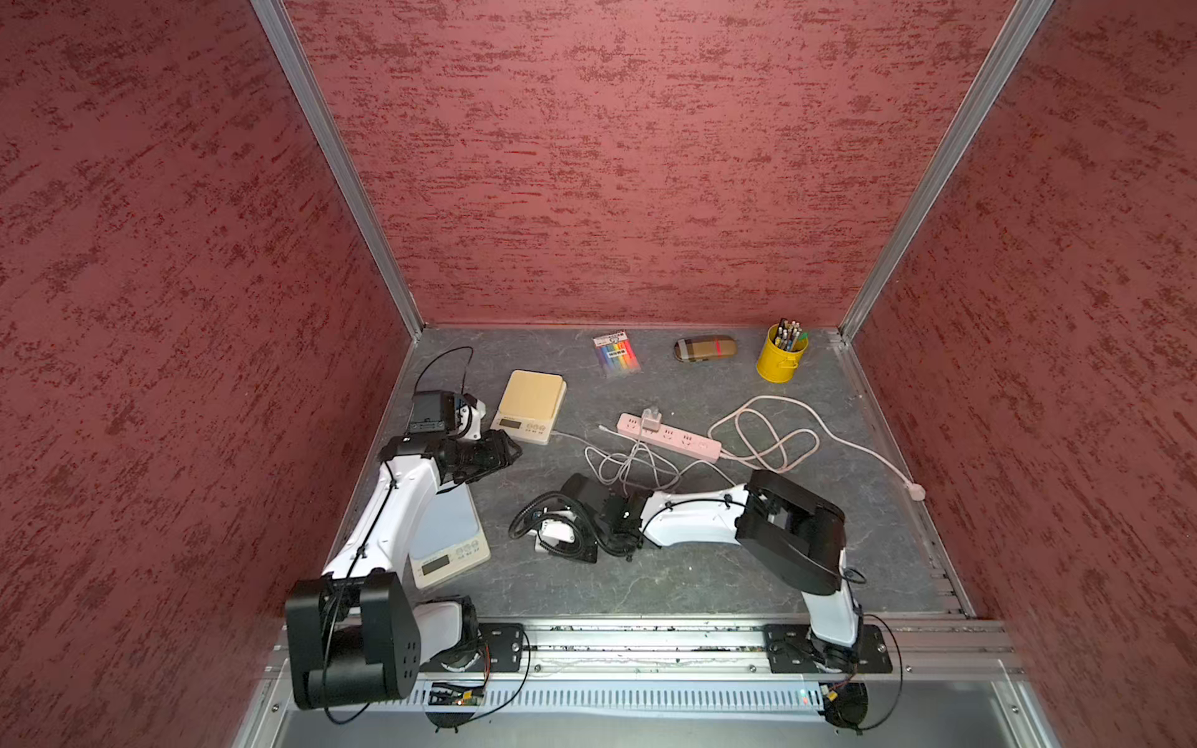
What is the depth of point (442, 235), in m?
1.045
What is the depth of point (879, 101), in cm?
82.6
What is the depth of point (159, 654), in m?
0.562
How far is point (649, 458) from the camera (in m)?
0.943
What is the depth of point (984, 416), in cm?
82.0
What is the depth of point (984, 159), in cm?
82.4
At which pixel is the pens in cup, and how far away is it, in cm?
(788, 335), 99.2 cm
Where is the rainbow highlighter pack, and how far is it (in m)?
(617, 353), 1.151 m
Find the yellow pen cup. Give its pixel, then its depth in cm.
(776, 364), 107.1 cm
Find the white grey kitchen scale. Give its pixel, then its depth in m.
(462, 545), 0.846 m
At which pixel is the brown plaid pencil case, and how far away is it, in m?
(707, 346), 1.177 m
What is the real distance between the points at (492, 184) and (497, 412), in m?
0.494
